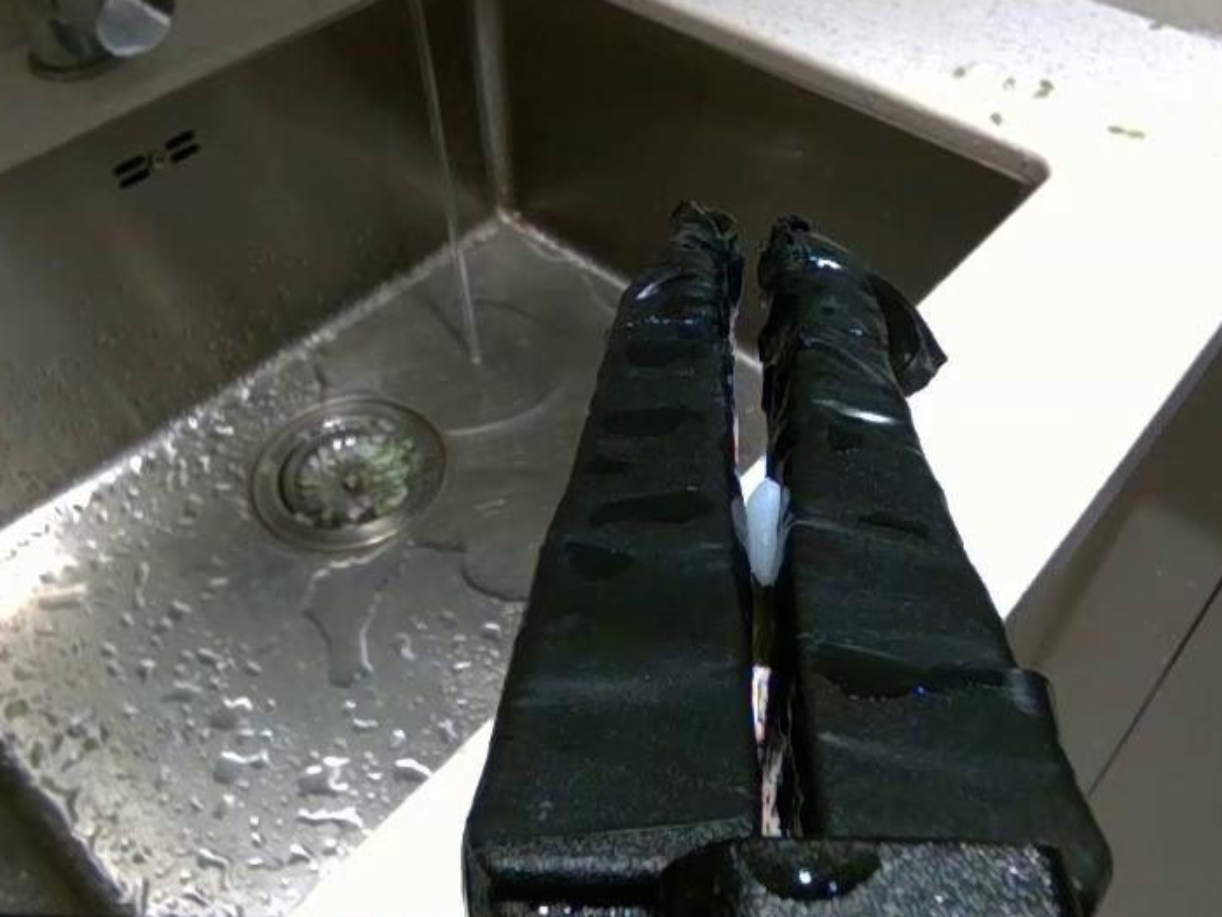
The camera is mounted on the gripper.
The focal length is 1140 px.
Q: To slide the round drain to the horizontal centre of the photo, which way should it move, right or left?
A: right
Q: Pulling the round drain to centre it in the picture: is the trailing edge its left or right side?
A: left
